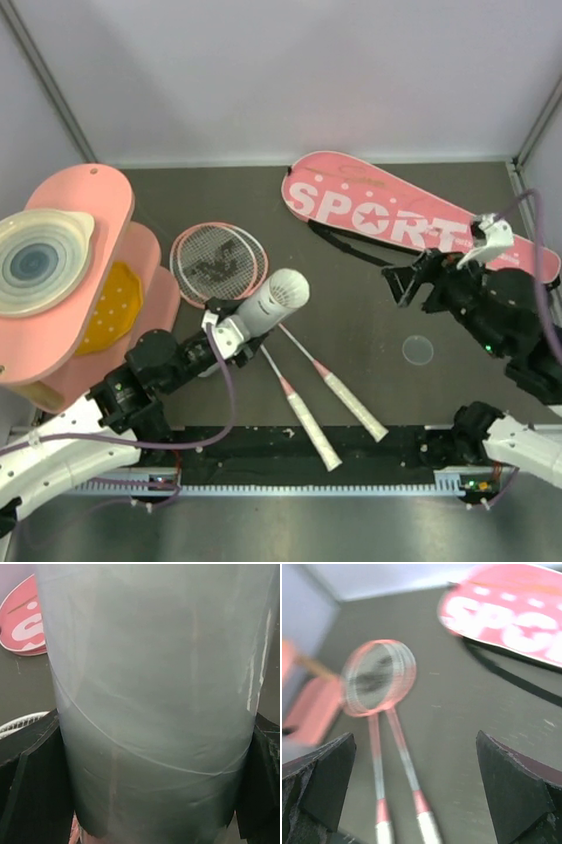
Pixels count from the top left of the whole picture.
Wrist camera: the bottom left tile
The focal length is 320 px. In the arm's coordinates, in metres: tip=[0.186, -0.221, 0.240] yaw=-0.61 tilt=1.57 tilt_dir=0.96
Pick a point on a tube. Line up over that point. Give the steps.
Tube: at (157, 628)
Where the gripper would land: (236, 820)
Gap right in the image ≈ 0.029 m, ignoring height (the point only appears left of the landing spot because of the viewpoint)
Gap up in the image ≈ -0.033 m, ignoring height (the point only appears above the landing spot because of the viewpoint)
Image right, in the arm's axes = (cos(yaw), sin(yaw)) = (cos(-0.61), sin(-0.61)) = (0.820, -0.573)
Image up, in the arm's axes = (-sin(yaw), cos(yaw)) = (0.573, 0.820)
Move = gap right × image right + gap up × image up = 0.029 × (0.820, -0.573) + (-0.033) × (0.573, 0.820) = (0.005, -0.044) m
Goal = tip + move = (0.186, -0.221) + (0.005, -0.044) = (0.191, -0.265) m
Length of the move = √(0.005² + (-0.044)²) = 0.044 m
Lined up already (within 0.02 m)? 0.044 ≥ 0.02, so no
